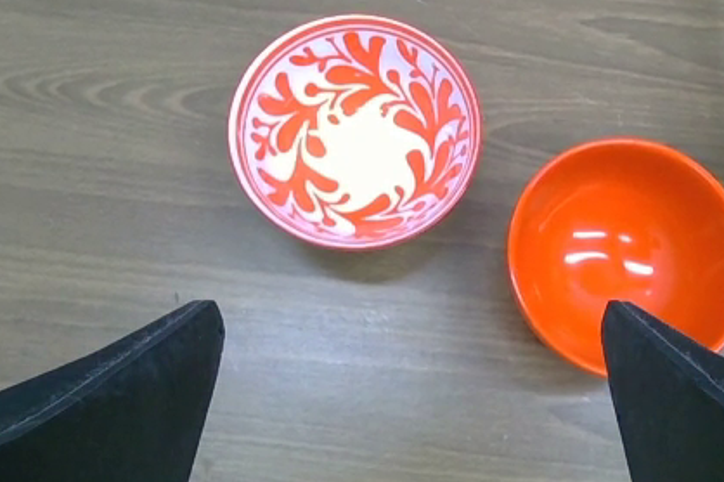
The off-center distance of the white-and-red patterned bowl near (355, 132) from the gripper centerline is 4 cm left.
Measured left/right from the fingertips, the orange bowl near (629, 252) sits 10 cm right.
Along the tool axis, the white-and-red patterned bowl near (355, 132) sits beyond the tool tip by 18 cm.
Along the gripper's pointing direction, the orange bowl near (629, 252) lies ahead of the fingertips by 13 cm.
